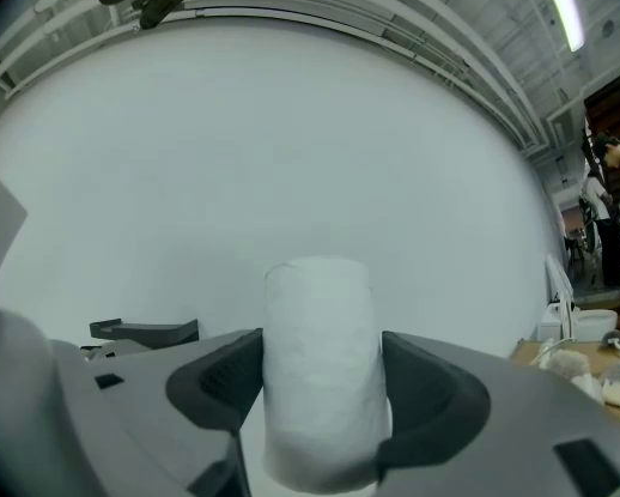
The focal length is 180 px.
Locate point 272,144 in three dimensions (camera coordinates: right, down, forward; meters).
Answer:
(-0.100, -0.262, 0.417)

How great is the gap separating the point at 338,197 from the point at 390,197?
16.9cm

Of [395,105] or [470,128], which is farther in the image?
[470,128]

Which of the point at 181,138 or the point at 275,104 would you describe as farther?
the point at 275,104

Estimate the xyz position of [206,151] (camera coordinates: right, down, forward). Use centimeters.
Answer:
(-25.1, -22.6, 37.3)

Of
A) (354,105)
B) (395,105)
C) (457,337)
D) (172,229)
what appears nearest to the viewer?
(172,229)

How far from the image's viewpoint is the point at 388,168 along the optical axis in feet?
1.628

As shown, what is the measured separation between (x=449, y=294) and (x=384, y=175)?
417mm

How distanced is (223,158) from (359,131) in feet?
1.377

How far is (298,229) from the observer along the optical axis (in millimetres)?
386

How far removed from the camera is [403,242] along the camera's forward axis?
448 mm

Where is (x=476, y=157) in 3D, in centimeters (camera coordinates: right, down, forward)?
(97.8, -54.1, 73.6)

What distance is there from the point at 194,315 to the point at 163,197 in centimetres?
25.4

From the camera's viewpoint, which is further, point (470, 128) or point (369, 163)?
point (470, 128)

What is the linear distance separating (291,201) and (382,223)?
0.238 meters

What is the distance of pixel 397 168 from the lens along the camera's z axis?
509mm

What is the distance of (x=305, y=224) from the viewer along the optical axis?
0.392 meters

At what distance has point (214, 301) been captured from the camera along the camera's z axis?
1.037 ft

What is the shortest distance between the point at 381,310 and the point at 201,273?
388 millimetres

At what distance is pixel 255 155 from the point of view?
40.0 centimetres

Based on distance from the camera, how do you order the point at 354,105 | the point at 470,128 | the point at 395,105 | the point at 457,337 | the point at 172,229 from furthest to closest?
the point at 470,128
the point at 395,105
the point at 354,105
the point at 457,337
the point at 172,229

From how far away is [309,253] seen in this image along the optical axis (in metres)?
0.380

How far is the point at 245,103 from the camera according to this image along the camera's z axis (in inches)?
16.86
